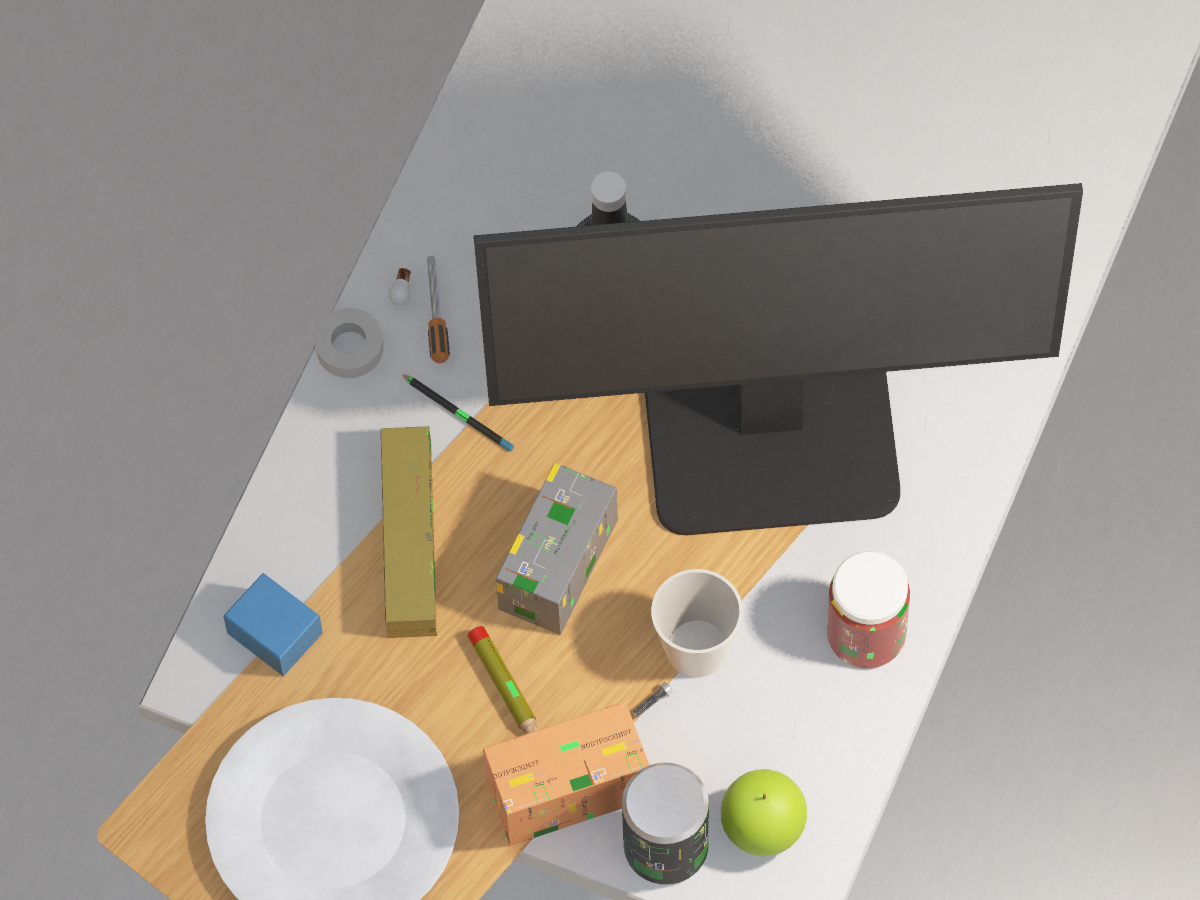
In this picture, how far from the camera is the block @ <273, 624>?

about 4.36 meters

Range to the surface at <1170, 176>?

about 5.34 meters

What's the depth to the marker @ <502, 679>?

about 4.36 meters

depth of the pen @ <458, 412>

about 4.48 meters

